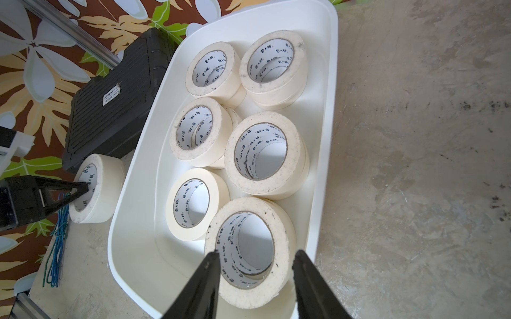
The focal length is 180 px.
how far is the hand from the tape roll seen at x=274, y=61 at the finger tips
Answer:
That's about 13.9 inches.
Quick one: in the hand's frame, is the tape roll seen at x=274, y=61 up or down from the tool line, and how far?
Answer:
It's 3.6 inches up in the gripper's frame.
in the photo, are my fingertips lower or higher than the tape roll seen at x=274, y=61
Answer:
The fingertips are lower in the photo.
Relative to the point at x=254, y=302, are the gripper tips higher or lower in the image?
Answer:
The gripper tips are higher in the image.
